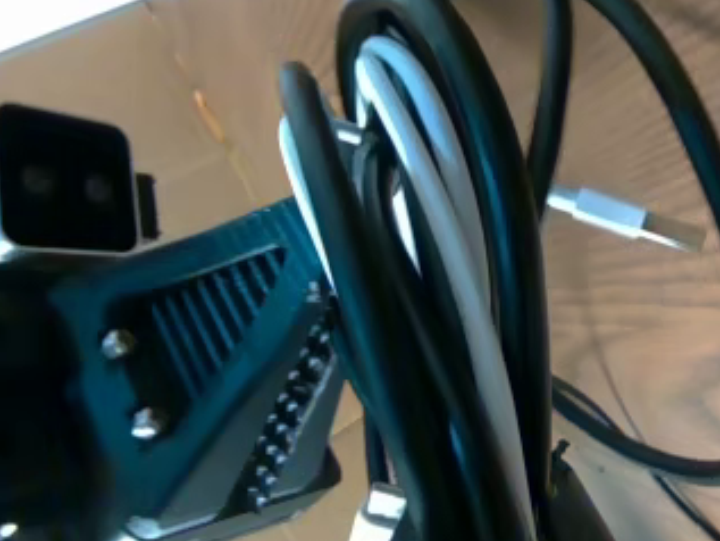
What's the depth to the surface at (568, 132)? Approximately 10.3 inches
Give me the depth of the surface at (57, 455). Approximately 6.8 inches
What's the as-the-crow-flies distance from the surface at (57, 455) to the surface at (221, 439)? Approximately 1.6 inches
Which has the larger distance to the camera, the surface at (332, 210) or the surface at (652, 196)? The surface at (652, 196)
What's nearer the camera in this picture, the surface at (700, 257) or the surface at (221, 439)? The surface at (221, 439)
